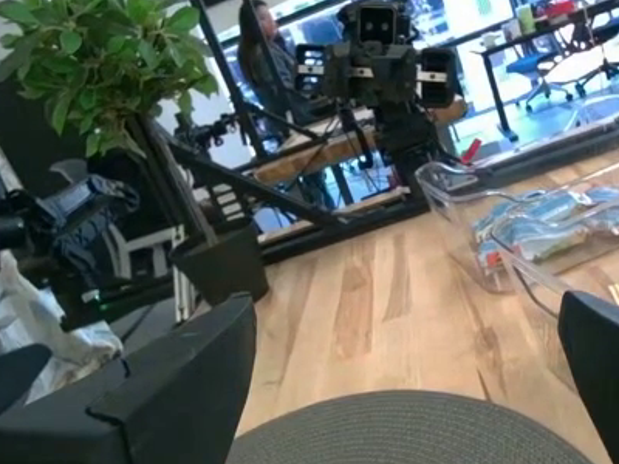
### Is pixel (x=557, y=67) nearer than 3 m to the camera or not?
No

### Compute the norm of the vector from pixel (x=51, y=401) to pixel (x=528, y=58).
4.123 m

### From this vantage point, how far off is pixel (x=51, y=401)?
0.066 m

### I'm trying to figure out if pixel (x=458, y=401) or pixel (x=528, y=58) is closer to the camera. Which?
Pixel (x=458, y=401)

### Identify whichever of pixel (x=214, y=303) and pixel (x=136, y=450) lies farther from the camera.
Pixel (x=214, y=303)

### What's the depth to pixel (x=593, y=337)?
0.088 m

